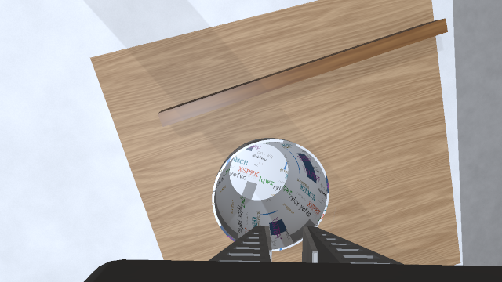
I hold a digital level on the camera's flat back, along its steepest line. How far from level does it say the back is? 14 deg
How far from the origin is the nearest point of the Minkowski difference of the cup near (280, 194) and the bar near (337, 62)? 1.3 in
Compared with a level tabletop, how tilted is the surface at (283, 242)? 83 deg
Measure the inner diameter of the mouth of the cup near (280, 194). 3.3 in
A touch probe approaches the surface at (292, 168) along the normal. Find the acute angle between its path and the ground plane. 18 deg
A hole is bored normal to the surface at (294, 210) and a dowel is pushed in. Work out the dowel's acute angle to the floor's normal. 76 deg
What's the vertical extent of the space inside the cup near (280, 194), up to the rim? 2.4 in
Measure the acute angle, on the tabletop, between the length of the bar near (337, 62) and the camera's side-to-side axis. 18 deg
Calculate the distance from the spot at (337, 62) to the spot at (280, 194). 5.1 in
